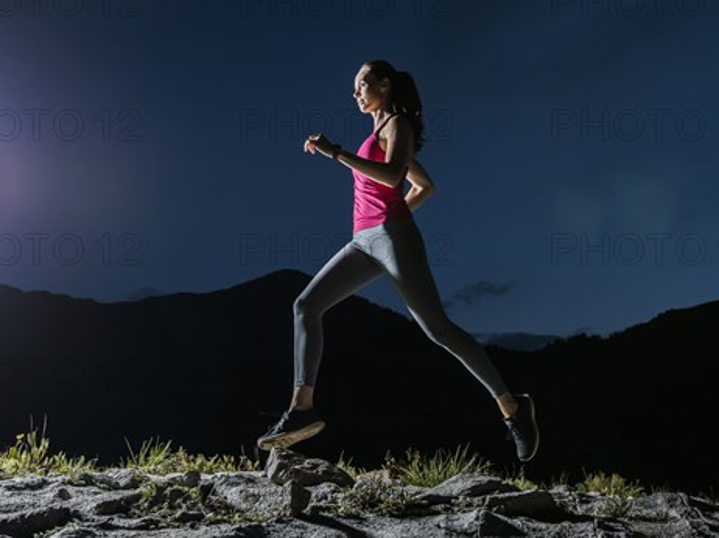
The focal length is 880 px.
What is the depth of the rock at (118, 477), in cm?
619.9
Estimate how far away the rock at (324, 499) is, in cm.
562.7
